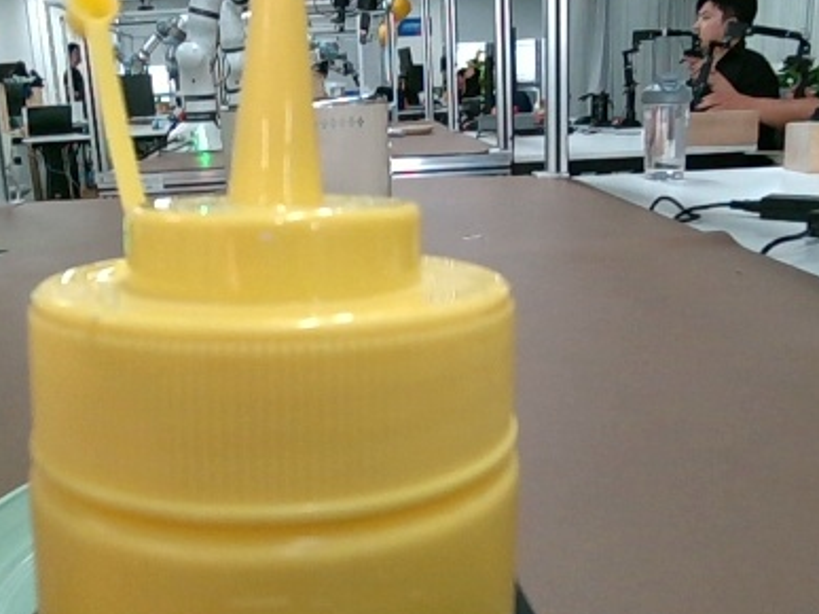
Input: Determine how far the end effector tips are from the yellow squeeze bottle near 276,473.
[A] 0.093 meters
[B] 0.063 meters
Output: [A] 0.093 meters
